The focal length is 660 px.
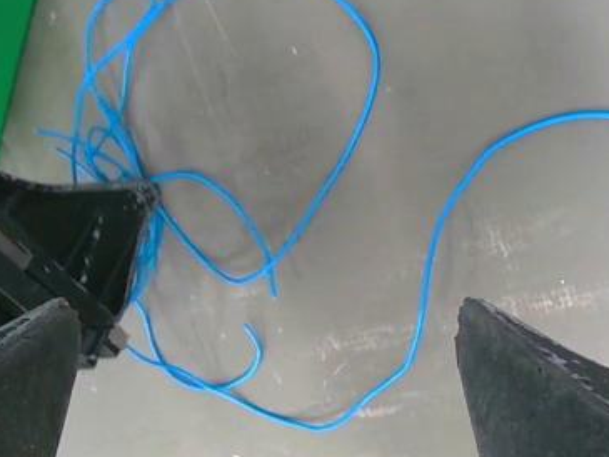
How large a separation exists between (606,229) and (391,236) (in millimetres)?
78

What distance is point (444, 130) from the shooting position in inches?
9.68

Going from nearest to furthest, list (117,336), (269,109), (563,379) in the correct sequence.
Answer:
(563,379) < (117,336) < (269,109)

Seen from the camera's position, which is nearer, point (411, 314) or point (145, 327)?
point (411, 314)

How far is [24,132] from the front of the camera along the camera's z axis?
1.145 feet

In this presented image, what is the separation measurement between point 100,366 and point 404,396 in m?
0.174

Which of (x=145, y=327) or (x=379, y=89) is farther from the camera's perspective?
(x=145, y=327)

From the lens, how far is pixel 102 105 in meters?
0.320

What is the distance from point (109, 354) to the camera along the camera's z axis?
228 mm

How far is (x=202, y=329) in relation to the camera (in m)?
0.318

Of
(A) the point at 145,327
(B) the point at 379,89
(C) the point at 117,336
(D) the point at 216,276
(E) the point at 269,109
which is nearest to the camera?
(C) the point at 117,336

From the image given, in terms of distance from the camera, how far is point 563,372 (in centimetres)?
10.1

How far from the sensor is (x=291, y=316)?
0.293m

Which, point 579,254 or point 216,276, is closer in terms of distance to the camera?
point 579,254

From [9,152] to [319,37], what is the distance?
19.9 cm

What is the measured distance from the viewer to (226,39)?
28.1 centimetres

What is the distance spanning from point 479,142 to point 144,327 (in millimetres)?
194

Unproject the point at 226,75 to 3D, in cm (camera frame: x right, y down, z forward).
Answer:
(-3.4, -6.7, 28.4)

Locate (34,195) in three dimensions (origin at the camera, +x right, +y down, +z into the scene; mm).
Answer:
(-102, -12, 242)

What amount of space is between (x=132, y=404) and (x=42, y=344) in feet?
0.802

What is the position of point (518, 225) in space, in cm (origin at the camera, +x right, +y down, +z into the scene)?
(7.8, -0.1, 24.1)

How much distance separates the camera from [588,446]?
89mm

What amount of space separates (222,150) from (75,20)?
105 millimetres
